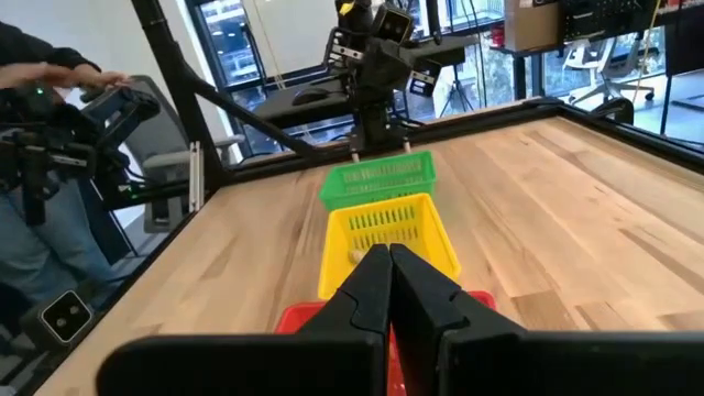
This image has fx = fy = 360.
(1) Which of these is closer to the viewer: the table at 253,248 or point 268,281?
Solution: Going with point 268,281.
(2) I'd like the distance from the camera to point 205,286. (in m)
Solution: It's about 0.430 m away.
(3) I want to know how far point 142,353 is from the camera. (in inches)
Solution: Approximately 1.4 in.
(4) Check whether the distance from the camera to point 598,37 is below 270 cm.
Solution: Yes.
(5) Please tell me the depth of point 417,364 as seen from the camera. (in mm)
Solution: The depth is 72 mm.
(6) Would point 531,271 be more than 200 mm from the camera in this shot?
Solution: Yes.
